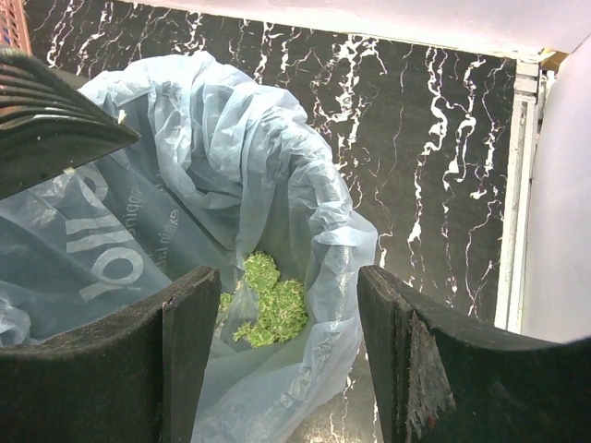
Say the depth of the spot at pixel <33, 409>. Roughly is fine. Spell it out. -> Six centimetres.
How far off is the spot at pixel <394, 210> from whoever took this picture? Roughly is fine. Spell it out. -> Forty-nine centimetres.
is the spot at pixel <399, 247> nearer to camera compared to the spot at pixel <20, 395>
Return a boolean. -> False
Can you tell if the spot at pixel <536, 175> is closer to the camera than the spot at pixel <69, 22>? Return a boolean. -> True
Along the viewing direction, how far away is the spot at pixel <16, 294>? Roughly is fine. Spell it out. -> Twenty-three centimetres.
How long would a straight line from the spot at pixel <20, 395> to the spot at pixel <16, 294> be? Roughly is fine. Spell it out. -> Twenty-two centimetres.
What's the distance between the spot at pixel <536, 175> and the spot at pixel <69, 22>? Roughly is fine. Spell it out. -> Seventy-eight centimetres.
